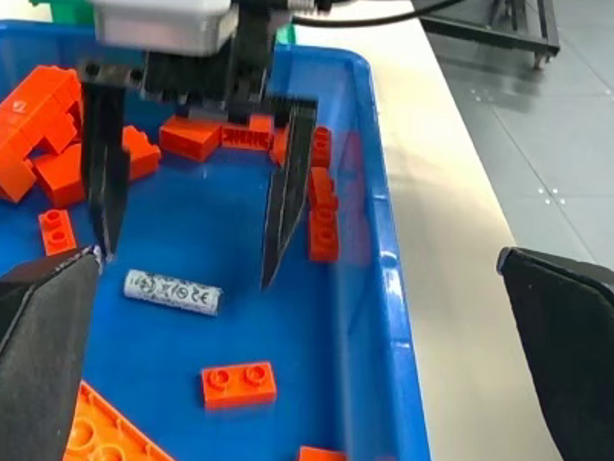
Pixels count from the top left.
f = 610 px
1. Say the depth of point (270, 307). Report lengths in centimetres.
I'd estimate 28 cm.
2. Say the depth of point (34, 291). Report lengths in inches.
Approximately 3 in.
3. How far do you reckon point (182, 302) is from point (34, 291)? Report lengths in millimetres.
199 mm
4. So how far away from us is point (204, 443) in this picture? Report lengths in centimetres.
That's 23 cm.
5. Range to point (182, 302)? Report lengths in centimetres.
That's 27 cm.
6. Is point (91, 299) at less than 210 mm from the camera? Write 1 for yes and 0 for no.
1
